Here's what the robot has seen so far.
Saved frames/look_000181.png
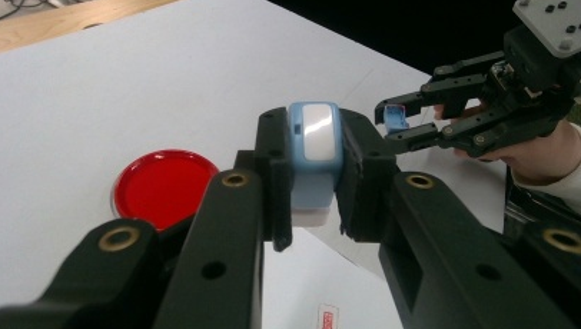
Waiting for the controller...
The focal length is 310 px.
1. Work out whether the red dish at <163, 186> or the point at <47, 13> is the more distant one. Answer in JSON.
{"answer": "point at <47, 13>"}
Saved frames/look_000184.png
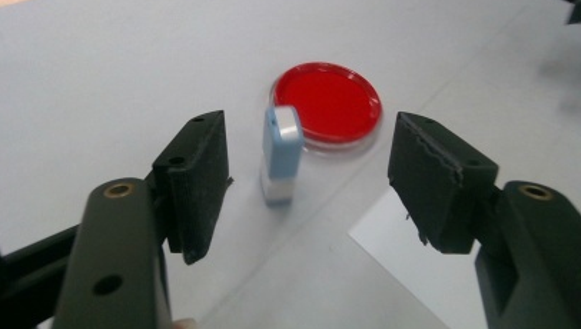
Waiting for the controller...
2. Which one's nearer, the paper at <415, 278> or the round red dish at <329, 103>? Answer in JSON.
{"answer": "paper"}
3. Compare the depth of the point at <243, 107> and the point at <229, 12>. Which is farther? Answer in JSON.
{"answer": "point at <229, 12>"}
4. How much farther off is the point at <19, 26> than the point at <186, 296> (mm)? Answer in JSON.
{"answer_mm": 84}
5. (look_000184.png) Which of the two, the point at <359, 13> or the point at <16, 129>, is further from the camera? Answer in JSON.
{"answer": "point at <359, 13>"}
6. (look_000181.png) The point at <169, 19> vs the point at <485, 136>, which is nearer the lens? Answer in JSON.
{"answer": "point at <485, 136>"}
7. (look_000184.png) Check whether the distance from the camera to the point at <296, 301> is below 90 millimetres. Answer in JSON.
{"answer": false}
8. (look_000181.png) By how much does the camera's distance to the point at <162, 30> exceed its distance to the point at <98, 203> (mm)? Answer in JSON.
{"answer_mm": 168}
